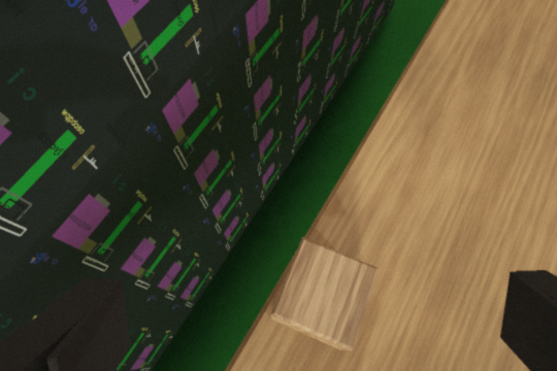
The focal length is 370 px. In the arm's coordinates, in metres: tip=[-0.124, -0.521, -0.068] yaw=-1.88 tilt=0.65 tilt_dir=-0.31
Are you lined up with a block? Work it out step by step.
Block: at (325, 295)
Spot straight below the gripper: (309, 314)
Gap right in the picture ≈ 0.005 m
Gap up in the picture ≈ 0.006 m
Picture right, in the arm's axes = (cos(yaw), sin(yaw)) = (cos(-1.88), sin(-1.88)) = (-0.304, -0.953)
Picture up, in the arm's axes = (-sin(yaw), cos(yaw)) = (0.953, -0.304)
Move = gap right * picture right + gap up * picture up = 0.005 * (-0.304, -0.953) + 0.006 * (0.953, -0.304) = (0.004, -0.007) m
Target = tip + move = (-0.124, -0.521) + (0.004, -0.007) = (-0.120, -0.528) m
Distance to move = sqrt(0.004^2 + (-0.007)^2) = 0.008 m
Lined up (within 0.02 m)? 0.008 < 0.02, so yes
